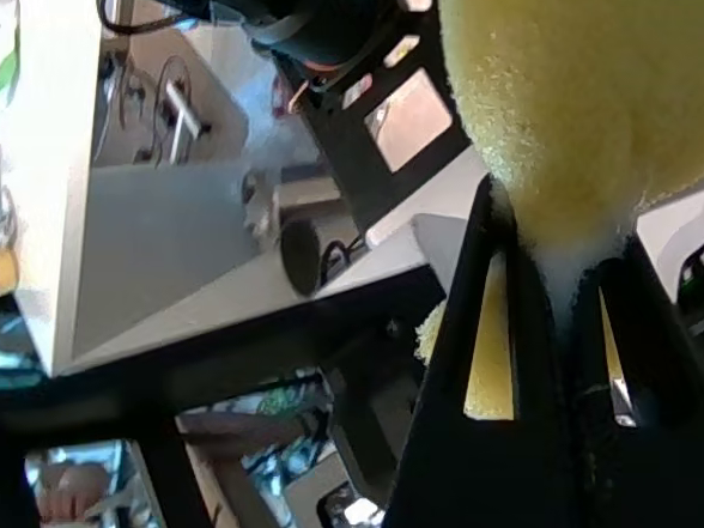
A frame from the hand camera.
[request] Tell me the distance from the camera to point (213, 73). Give it in meters.
[reply] about 2.76 m
[request] How far from the camera would you say point (164, 152) is, in meters?
[reply] about 3.02 m
[request] From where the camera is, is point (47, 131) the more distant one compared to point (144, 64)? True or false?
[reply] false
[request] Tell me the distance from the viewpoint to point (395, 111). Give it in meters.
[reply] about 0.56 m
